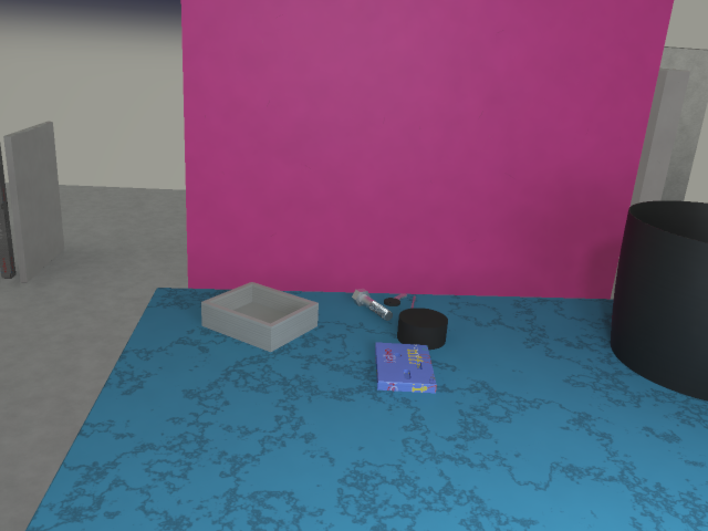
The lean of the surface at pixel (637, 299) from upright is 4 degrees.
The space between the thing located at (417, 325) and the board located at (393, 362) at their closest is 0.6 cm.
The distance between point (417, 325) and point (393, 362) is 6.2 cm.
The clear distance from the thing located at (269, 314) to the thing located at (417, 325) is 9.0 cm.
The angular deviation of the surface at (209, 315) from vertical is 0 degrees.
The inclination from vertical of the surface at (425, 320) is 90 degrees.
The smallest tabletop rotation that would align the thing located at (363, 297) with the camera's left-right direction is 59 degrees.
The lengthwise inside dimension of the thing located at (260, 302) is 8.6 cm.
